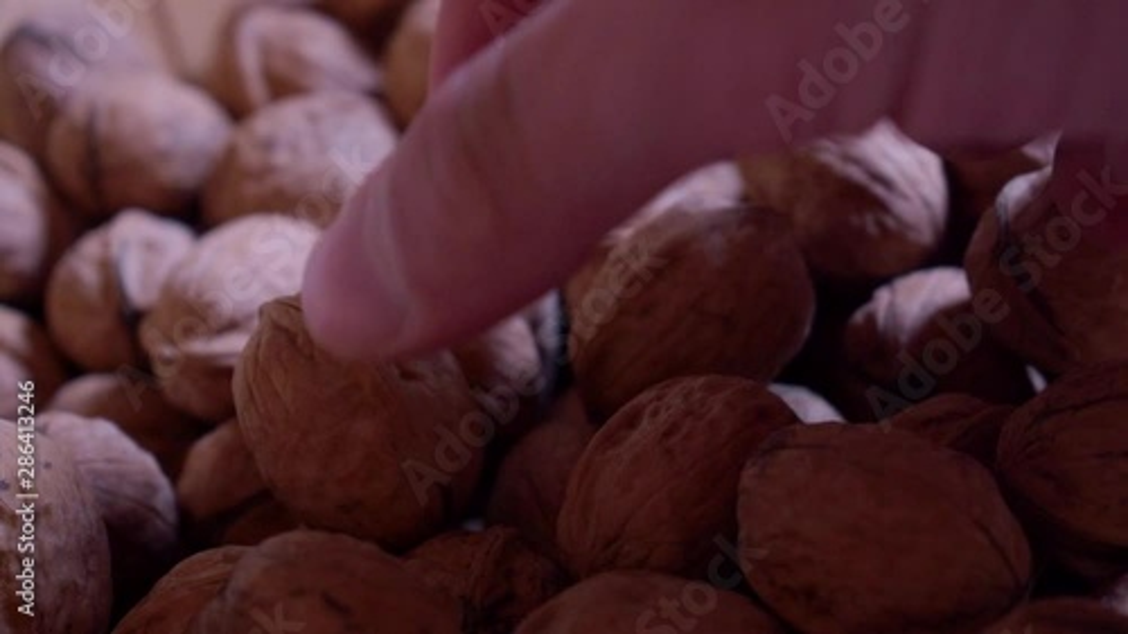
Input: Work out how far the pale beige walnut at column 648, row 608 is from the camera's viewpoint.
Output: 238 mm.
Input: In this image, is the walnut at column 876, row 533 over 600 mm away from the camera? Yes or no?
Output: No.
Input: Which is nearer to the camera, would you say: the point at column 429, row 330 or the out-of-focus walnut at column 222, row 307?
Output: The point at column 429, row 330.
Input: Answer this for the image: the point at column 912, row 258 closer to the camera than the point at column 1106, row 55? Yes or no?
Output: No.
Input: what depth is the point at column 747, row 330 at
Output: 294 mm.
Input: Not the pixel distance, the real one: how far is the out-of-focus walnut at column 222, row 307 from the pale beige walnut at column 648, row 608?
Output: 128 mm.
